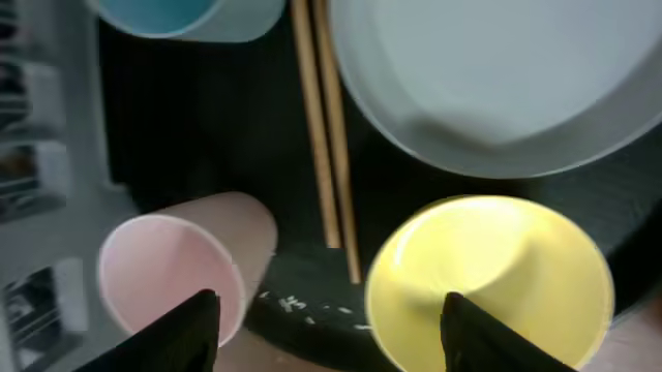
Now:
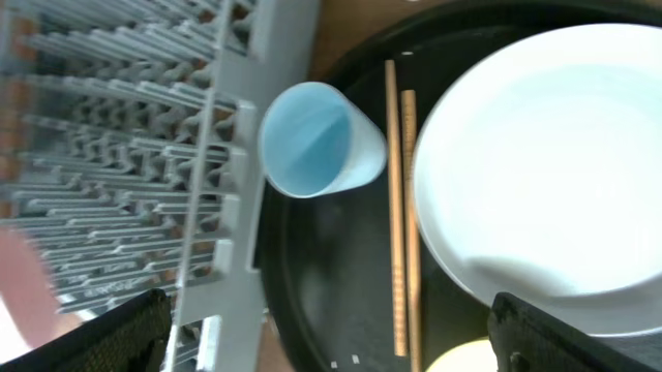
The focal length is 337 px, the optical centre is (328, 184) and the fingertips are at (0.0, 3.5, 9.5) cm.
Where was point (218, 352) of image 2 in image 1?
[91, 304]
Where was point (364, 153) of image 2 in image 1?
out of view
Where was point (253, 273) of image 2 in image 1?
[117, 190]
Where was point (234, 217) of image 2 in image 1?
[55, 104]
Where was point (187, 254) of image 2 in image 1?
out of view
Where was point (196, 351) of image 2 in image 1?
[54, 313]
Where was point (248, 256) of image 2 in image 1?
[102, 169]
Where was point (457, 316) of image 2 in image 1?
[396, 187]
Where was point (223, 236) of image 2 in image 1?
[45, 138]
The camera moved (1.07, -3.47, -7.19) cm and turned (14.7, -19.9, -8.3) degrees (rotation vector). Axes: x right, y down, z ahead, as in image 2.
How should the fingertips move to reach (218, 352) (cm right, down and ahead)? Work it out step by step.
Match in image 1: (91, 304)
Lens distortion: small, but the point shifts too little to triangulate reliably
Depth ≈ 30.0 cm
Right of the camera = (x - centre x) * depth / focal length = (218 - 328) * 30.0 / 337 = -9.8 cm
Down from the camera = (y - centre y) * depth / focal length = (352 - 184) * 30.0 / 337 = 15.0 cm
From the fingertips = (right, down, depth) - fingertips = (-9.8, 15.0, 30.0) - (0.0, 3.5, 9.5) = (-9.8, 11.5, 20.5) cm
Would closing now pinch that exact spot? no
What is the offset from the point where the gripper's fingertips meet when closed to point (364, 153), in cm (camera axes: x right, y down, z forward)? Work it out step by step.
Match in image 1: out of view, so can't triangulate
Depth ≈ 24.7 cm
Right of the camera = (x - centre x) * depth / focal length = (364 - 328) * 24.7 / 337 = 2.6 cm
Down from the camera = (y - centre y) * depth / focal length = (153 - 184) * 24.7 / 337 = -2.3 cm
From the fingertips = (right, down, depth) - fingertips = (2.6, -2.3, 24.7) - (0.0, 3.5, 9.5) = (2.6, -5.8, 15.2) cm
Would closing now pinch that exact spot? no
